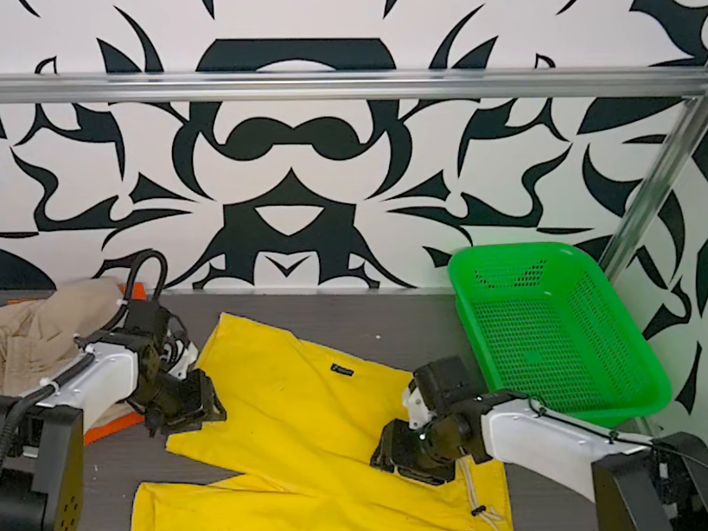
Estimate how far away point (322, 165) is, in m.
1.092
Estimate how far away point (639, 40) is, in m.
0.928
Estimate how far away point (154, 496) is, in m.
0.942
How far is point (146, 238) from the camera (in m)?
1.187
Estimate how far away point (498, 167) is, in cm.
109.3
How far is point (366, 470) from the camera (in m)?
0.989
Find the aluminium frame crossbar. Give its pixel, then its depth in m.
(159, 85), 0.964 m
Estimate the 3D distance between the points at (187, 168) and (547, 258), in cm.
67.3
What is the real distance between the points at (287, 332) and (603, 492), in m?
0.701
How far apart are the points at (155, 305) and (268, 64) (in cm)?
39.6
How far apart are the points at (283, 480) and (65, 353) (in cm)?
41.6
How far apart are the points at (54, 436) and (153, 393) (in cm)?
30.8
